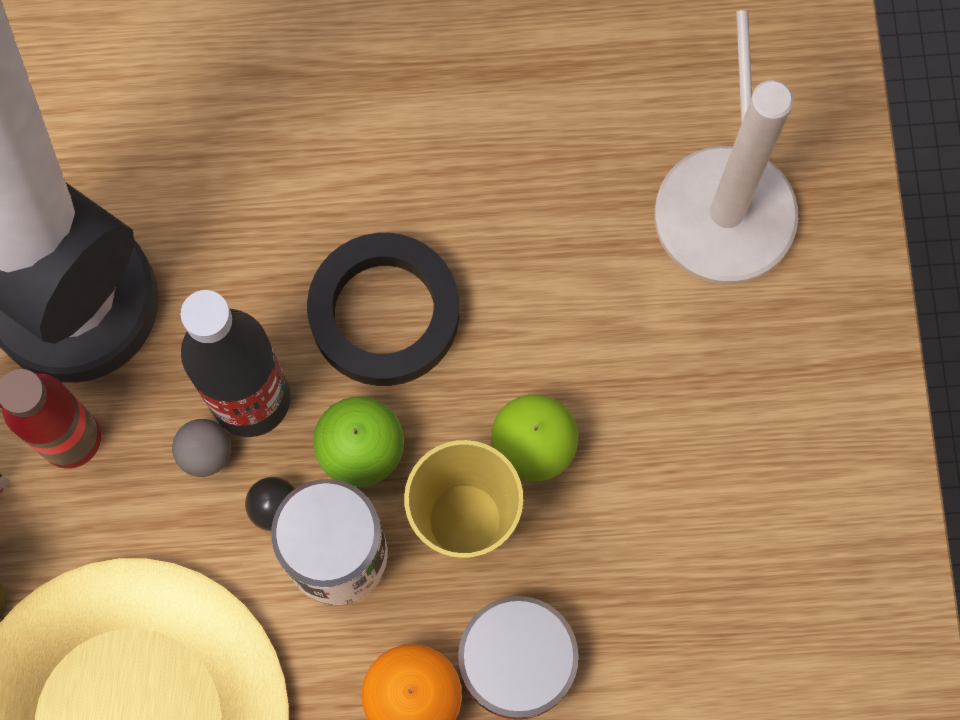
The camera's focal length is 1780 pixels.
The distance from the camera to point (141, 231) is 1.37 m.
Looking through the camera, the bottle at pixel (49, 418) is about 1.21 m away.
From the lens, the can at pixel (518, 657) is about 1.26 m away.
The cup at pixel (463, 499) sits 1.32 m from the camera.
The distance between the lens and point (828, 510) is 1.32 m.
